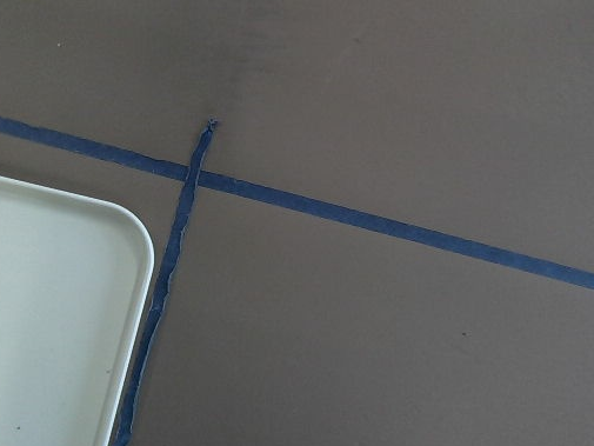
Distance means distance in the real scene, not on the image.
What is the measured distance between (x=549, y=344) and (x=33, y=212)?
0.333 m

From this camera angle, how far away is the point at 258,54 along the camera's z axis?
0.347 metres

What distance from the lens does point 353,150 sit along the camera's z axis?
13.69 inches

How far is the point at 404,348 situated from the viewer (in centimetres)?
34.4

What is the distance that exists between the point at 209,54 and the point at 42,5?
4.22 inches

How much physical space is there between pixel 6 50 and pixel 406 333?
0.304m

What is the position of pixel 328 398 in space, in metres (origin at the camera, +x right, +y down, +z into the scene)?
(0.020, 0.109, 0.340)

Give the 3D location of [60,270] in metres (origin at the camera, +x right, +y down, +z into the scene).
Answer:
(-0.143, 0.029, 0.333)

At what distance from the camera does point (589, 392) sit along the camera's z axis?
0.349 metres

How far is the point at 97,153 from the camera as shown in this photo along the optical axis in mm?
339

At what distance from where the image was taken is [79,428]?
1.079 feet

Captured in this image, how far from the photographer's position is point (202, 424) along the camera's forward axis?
0.336 m

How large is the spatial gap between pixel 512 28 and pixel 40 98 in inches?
11.93

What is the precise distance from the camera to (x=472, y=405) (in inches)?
13.56

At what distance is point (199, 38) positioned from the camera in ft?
1.134

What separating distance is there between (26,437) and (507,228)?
32.3cm

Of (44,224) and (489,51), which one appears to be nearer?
(44,224)

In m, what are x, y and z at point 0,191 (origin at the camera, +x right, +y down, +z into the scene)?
(-0.179, -0.019, 0.333)

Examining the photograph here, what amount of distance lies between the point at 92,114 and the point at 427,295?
23.8 cm
